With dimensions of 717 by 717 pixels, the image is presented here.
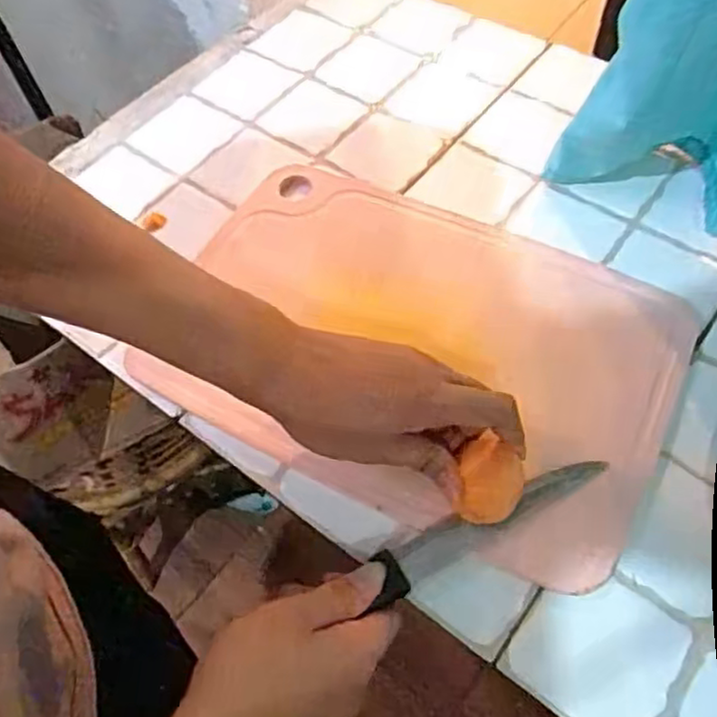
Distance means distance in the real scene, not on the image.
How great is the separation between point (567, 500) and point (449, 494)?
2.84 inches

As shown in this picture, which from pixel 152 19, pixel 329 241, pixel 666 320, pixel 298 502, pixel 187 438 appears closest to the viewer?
pixel 298 502

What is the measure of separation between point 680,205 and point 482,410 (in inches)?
11.05

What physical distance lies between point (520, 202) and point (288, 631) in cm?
37.3

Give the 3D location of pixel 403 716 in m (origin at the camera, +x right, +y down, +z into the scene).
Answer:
(0.075, 0.598, 1.166)

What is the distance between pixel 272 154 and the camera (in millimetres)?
599

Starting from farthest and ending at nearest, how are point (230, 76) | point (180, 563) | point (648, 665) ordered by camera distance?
point (180, 563) → point (230, 76) → point (648, 665)

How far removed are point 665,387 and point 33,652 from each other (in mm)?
418

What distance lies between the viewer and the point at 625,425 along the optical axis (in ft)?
1.48

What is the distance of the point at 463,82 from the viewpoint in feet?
2.09

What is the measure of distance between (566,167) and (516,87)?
128 millimetres

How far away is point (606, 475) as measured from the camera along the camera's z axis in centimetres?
43.2

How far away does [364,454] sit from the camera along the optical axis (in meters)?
0.40

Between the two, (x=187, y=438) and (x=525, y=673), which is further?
(x=187, y=438)

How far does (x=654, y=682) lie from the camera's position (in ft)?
1.22

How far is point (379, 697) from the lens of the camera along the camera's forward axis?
3.881 ft

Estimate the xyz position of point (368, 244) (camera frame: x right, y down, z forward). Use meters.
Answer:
(0.007, -0.087, 0.533)

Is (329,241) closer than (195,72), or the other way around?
(329,241)

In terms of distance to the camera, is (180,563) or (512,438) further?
(180,563)

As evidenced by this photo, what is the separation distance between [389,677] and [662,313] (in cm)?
92.8

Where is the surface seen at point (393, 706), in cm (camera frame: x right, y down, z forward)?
(5.9, 58.6, 117.5)

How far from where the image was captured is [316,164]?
586 millimetres

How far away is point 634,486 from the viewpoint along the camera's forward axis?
0.43 meters
